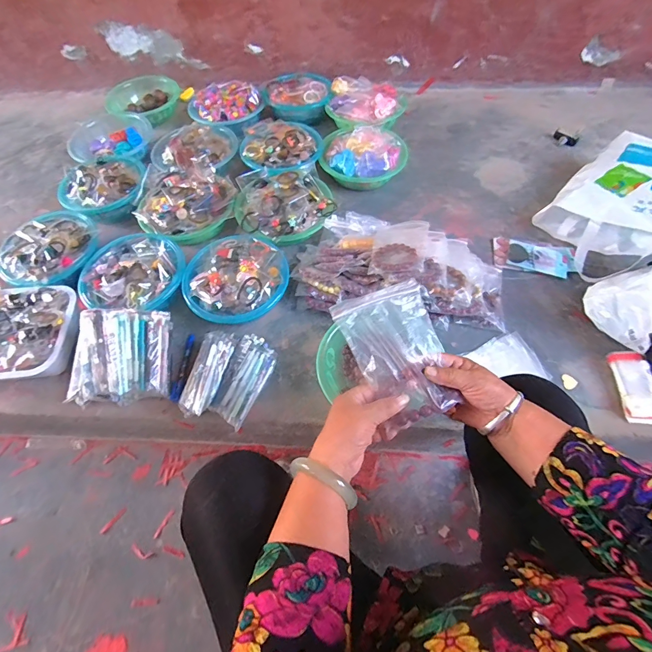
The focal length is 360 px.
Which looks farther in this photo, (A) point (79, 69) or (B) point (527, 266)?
(A) point (79, 69)

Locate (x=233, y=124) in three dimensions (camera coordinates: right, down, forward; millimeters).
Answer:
(-281, -613, 1108)

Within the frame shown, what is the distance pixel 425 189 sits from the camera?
3.378 feet

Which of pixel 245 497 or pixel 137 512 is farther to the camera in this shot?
pixel 137 512

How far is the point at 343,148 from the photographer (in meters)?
0.985

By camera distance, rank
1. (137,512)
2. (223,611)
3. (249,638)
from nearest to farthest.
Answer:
(249,638) → (223,611) → (137,512)

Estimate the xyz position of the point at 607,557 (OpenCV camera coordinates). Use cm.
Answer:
(26.7, 21.9, 34.5)

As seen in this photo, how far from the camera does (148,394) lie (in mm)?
725

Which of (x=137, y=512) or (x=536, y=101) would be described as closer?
(x=137, y=512)

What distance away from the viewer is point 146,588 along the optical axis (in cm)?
72.8

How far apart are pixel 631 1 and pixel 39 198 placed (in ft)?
6.036

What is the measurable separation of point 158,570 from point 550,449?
0.770m

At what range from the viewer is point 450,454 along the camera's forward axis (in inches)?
32.65

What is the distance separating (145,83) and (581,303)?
1502 mm

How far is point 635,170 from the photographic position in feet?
2.799

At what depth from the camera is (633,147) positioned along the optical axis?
0.892m

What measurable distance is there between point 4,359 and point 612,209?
4.301 feet

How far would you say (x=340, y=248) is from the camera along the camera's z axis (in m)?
0.834

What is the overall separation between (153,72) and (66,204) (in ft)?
2.306

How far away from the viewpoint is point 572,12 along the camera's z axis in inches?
44.51

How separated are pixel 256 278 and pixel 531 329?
1.963ft

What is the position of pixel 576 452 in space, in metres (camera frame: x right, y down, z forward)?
(0.253, 0.127, 0.368)

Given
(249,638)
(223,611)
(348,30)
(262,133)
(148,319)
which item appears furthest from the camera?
(348,30)
